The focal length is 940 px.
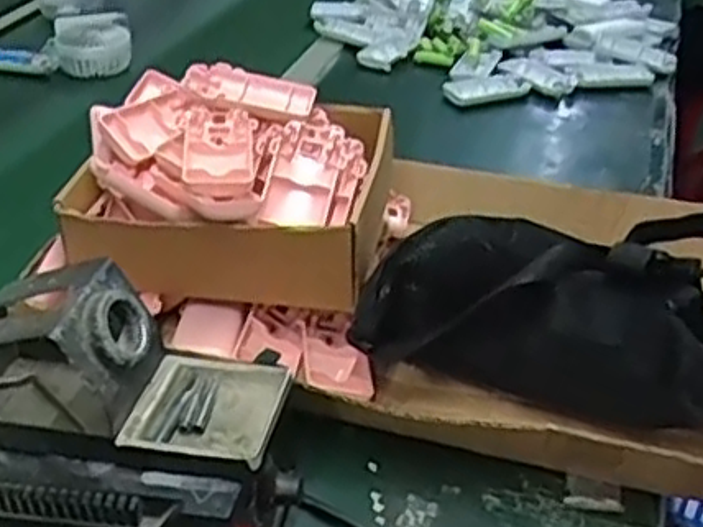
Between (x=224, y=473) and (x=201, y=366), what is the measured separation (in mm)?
79

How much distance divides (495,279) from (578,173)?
39.4cm

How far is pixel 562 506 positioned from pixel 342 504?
0.128 metres

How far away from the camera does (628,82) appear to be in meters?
1.123

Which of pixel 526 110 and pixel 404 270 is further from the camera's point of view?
pixel 526 110

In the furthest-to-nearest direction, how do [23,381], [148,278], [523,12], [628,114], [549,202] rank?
[523,12], [628,114], [549,202], [148,278], [23,381]

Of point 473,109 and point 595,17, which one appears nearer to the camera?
point 473,109

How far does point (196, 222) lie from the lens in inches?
23.83

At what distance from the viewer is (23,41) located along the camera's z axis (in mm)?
1208

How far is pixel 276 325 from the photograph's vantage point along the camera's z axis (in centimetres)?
68.4

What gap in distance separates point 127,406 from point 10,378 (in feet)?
0.311

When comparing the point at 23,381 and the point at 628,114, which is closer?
the point at 23,381

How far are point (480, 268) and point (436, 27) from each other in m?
0.761

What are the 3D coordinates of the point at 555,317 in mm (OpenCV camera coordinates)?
(123, 33, 580)

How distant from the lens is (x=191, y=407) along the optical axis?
1.551 feet

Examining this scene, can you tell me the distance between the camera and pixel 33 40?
1.224m

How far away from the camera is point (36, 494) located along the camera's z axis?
444mm

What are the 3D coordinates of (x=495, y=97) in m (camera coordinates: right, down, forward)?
(0.164, -0.190, 1.090)

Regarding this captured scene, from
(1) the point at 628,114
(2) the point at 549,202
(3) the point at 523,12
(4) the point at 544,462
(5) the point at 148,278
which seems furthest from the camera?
(3) the point at 523,12

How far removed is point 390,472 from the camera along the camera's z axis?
57.5 cm

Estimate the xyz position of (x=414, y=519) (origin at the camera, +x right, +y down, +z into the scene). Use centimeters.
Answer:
(3.6, 14.7, 54.7)

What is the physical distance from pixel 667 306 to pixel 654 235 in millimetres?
69

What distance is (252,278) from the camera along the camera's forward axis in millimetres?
640
